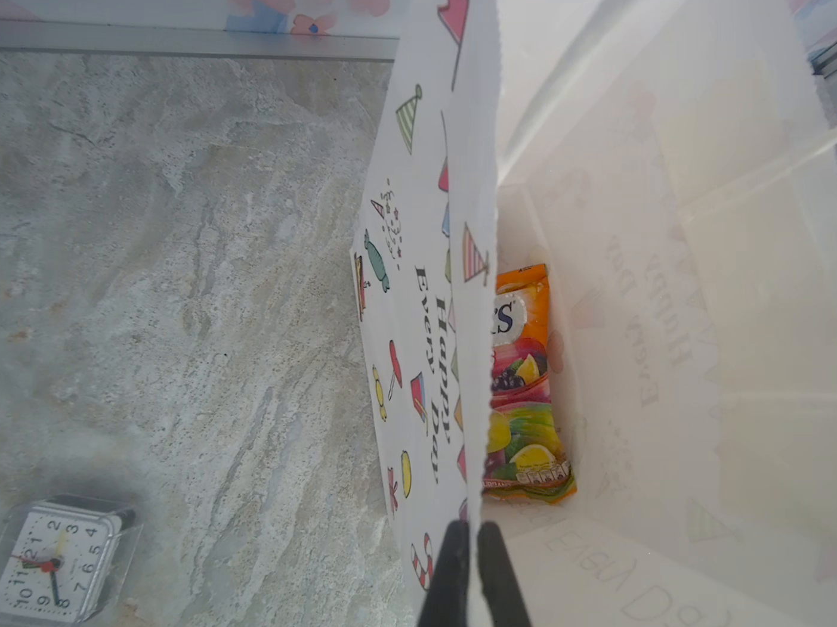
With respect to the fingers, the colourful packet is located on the right.
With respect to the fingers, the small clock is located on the left.
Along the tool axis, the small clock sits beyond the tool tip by 8.7 centimetres.
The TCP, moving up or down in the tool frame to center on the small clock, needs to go 14.0 centimetres down.
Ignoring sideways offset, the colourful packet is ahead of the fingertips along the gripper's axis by 15.0 centimetres.
